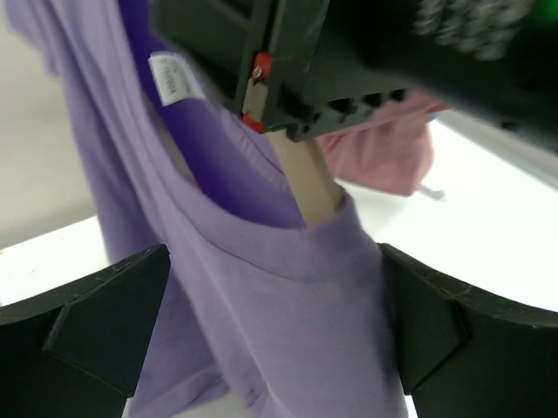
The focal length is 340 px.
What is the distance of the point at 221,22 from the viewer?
106mm

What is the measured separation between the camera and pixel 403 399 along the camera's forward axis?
117 millimetres

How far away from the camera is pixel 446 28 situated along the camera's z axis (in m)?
0.062

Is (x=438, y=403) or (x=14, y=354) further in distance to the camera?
(x=438, y=403)

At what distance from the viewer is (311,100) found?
0.254 ft

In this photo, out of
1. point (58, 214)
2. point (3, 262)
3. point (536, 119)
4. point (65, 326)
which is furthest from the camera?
point (58, 214)

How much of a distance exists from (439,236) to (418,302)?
585 millimetres

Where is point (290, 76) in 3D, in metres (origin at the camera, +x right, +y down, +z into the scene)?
(0.002, -0.030, 0.074)

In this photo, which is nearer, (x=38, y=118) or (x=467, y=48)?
(x=467, y=48)

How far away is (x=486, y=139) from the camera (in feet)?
2.747

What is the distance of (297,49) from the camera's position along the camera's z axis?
0.070 m

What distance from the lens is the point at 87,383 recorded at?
0.090 metres

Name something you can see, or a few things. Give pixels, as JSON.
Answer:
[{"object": "white label", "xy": [170, 78]}]

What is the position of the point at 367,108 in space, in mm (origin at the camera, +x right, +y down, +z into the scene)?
(24, -29, 94)

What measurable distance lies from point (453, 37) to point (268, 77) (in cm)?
3.8

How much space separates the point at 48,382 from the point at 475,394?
0.094 m

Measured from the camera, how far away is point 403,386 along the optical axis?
0.116 m
